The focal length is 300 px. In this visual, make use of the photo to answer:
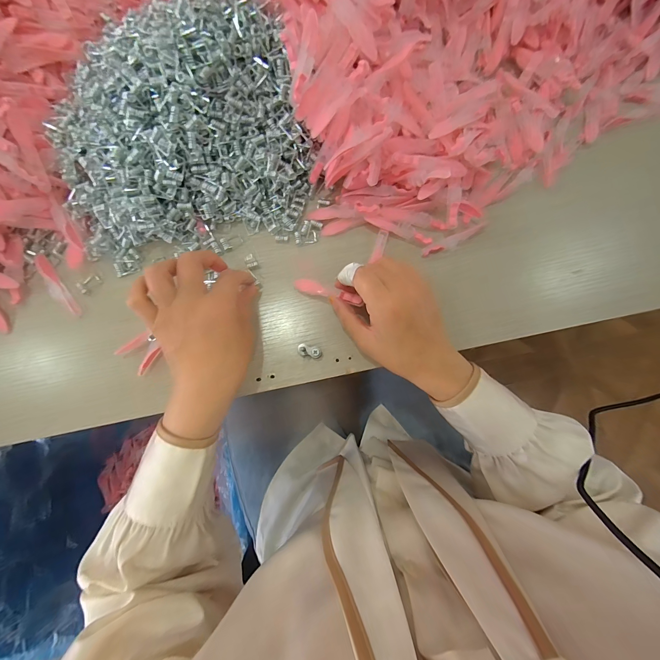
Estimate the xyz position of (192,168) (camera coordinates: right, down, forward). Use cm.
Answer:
(-13.7, -16.0, 29.5)

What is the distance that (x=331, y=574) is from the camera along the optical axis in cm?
21.3

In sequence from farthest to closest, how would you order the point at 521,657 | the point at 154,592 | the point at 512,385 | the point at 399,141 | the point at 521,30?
the point at 512,385 > the point at 521,30 > the point at 399,141 > the point at 154,592 > the point at 521,657

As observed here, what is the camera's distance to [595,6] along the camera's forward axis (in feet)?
1.16

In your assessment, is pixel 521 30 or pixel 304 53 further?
pixel 521 30

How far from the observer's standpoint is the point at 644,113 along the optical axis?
360 millimetres

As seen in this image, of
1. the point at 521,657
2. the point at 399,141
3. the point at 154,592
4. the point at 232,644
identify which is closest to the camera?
the point at 521,657

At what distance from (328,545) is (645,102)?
1.956 feet

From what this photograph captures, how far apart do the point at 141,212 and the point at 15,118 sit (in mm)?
160

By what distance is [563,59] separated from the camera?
0.35 meters

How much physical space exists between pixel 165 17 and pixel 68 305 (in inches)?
11.45

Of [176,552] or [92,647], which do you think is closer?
[92,647]

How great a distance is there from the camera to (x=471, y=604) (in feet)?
0.58

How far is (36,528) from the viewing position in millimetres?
734

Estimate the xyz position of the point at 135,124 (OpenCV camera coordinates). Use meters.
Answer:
(-0.178, -0.189, 0.273)

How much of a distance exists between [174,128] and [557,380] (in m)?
1.29

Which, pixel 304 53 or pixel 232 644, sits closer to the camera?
pixel 232 644

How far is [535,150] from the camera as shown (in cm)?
33.1

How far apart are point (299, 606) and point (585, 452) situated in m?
0.28

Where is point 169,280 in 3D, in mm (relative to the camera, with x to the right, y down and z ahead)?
(-135, -41, 249)

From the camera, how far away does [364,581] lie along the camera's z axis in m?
0.20

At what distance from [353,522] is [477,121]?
0.41 m

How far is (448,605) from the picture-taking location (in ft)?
0.63
